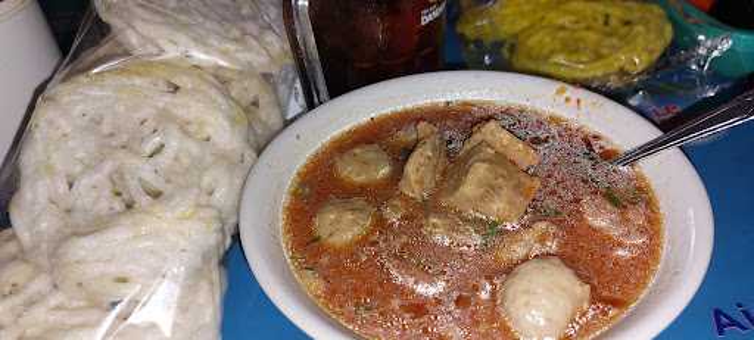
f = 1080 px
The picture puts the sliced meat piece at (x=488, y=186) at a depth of 378 millimeters.
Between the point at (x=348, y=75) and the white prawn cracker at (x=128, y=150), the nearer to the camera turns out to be the white prawn cracker at (x=128, y=150).
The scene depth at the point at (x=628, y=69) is 466 millimeters.
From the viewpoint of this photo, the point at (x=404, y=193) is 390 millimeters away.
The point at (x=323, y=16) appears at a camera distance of 431 millimeters.
